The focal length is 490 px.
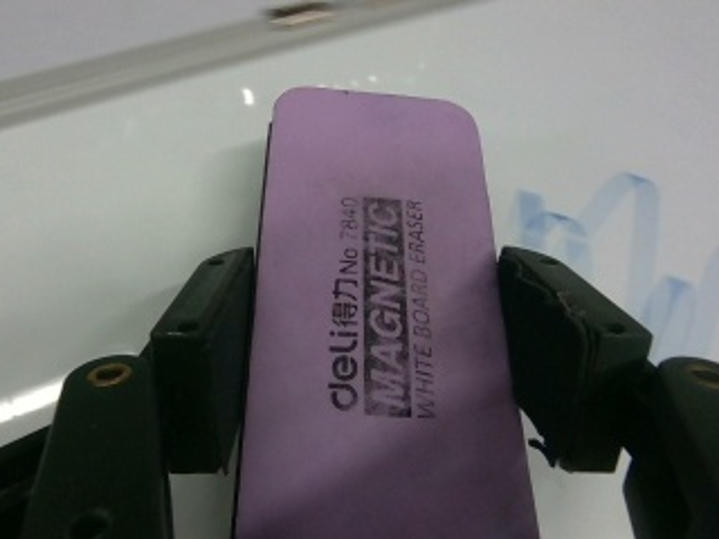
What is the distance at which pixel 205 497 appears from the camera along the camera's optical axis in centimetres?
9.2

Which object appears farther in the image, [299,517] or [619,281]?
[619,281]

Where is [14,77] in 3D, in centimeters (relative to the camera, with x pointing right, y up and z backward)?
(-11.3, 6.3, -15.1)

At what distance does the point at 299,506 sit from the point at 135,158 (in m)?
0.109

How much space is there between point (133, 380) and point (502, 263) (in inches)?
2.58

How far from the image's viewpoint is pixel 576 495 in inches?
4.48

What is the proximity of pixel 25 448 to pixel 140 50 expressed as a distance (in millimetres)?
137

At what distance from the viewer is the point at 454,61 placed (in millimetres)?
174

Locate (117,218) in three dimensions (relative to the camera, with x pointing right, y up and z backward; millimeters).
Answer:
(-66, 14, -128)

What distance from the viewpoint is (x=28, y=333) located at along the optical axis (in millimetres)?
111

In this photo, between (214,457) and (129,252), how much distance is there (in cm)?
7.3

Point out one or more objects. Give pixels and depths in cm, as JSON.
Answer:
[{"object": "scribble", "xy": [641, 270], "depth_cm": 14.6}, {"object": "eraser", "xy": [376, 326], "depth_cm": 8.5}]

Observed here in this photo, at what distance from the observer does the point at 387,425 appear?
79 millimetres

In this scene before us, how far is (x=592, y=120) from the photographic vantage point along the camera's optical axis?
17.1cm

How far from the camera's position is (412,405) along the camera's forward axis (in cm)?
8.1

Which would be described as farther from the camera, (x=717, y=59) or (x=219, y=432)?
(x=717, y=59)

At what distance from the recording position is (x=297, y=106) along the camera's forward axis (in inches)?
4.04

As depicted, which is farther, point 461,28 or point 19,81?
point 461,28
